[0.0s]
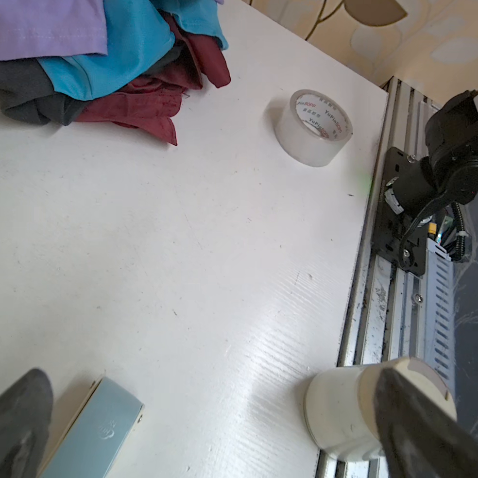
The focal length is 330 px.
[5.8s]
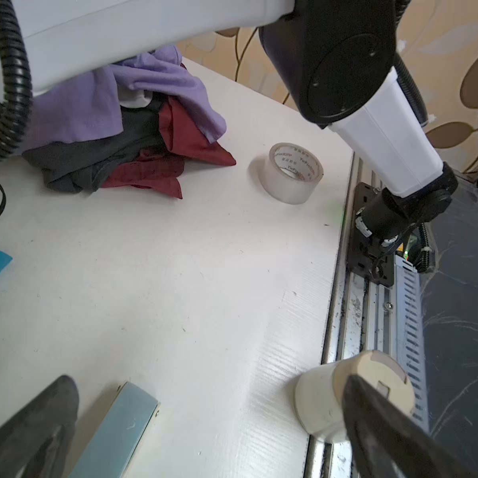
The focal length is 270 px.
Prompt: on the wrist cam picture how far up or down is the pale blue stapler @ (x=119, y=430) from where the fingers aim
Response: down 13.0 cm

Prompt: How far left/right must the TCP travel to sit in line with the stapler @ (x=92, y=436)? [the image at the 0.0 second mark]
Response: left 7.4 cm

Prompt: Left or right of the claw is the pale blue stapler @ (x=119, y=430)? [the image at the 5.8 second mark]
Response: left

